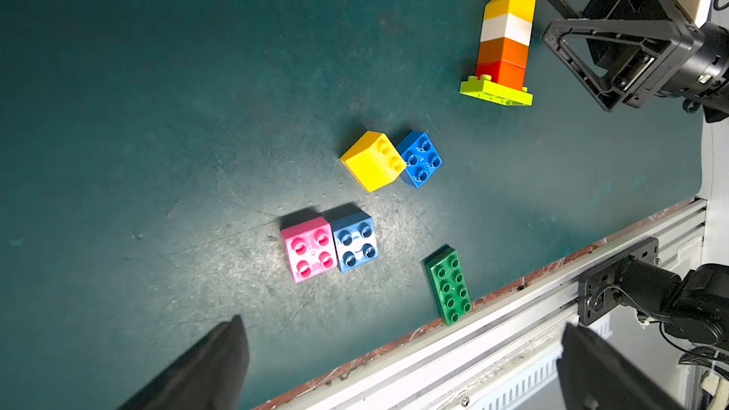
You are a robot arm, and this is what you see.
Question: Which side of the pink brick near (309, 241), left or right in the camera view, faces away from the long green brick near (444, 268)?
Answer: left

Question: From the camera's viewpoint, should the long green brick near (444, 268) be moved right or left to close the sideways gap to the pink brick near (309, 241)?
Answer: left

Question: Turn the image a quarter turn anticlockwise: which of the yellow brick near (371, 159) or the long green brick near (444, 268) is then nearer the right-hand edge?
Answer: the long green brick

